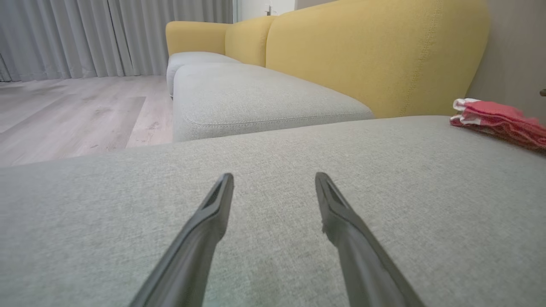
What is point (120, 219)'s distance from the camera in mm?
132

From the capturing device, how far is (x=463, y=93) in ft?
2.122

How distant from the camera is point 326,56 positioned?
0.853 meters

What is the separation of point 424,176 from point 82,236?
0.866ft

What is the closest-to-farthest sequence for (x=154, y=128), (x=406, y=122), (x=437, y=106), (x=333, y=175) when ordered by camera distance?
(x=333, y=175)
(x=406, y=122)
(x=437, y=106)
(x=154, y=128)

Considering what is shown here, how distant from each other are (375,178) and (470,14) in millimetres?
672

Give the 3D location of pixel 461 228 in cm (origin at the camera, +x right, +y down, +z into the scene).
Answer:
(12.7, 4.4, 13.6)

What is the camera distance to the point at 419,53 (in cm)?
54.2

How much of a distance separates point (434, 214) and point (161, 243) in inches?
7.15

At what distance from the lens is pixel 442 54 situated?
0.535 meters

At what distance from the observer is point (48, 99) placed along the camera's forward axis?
170.4 centimetres

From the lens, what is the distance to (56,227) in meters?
0.124

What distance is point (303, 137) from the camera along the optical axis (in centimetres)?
27.5

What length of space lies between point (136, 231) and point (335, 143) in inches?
8.42

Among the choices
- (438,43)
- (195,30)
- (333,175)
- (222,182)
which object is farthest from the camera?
(195,30)

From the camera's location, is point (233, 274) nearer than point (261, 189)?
Yes

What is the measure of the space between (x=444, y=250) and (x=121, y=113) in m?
1.823

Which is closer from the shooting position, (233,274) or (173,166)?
(233,274)

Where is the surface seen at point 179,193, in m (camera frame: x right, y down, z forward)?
(-0.071, 0.023, 0.158)

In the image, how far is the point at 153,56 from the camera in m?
2.867

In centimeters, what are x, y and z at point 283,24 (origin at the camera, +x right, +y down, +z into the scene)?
(6.2, -78.7, 117.1)

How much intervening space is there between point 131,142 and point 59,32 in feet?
8.811

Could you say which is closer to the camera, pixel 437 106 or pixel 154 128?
pixel 437 106
